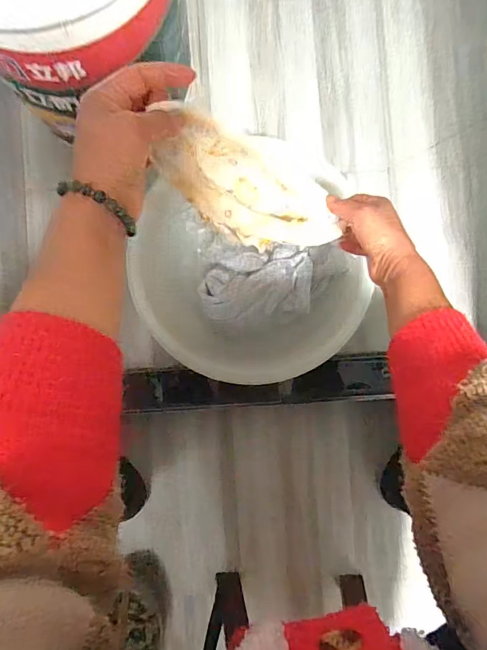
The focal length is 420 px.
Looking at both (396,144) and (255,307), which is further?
(396,144)

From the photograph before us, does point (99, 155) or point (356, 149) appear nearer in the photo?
point (99, 155)

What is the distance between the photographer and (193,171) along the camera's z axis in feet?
1.266

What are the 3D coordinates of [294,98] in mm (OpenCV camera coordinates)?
(85, -380, 721)

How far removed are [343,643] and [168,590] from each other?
51.1cm

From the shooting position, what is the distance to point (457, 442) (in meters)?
0.275

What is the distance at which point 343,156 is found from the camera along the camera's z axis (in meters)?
0.717

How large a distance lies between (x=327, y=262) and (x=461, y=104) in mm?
385

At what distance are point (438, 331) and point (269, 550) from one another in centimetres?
48.5

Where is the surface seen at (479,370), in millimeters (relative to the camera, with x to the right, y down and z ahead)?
(167, 33, 302)

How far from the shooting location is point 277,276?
626 millimetres

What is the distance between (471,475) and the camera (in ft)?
0.861

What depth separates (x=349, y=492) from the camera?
2.216ft

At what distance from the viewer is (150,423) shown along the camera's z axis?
65.6 centimetres

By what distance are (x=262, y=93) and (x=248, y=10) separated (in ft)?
0.471

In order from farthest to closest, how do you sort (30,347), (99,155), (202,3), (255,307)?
(202,3) → (255,307) → (99,155) → (30,347)

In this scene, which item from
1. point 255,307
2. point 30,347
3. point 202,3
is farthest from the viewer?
point 202,3

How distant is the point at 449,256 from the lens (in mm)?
713

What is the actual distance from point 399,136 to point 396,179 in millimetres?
71

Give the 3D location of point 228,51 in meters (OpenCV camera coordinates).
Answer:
(-0.025, -0.458, 0.719)

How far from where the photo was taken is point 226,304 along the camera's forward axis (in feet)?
2.052

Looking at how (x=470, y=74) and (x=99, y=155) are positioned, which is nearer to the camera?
(x=99, y=155)

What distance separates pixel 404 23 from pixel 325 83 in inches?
6.68
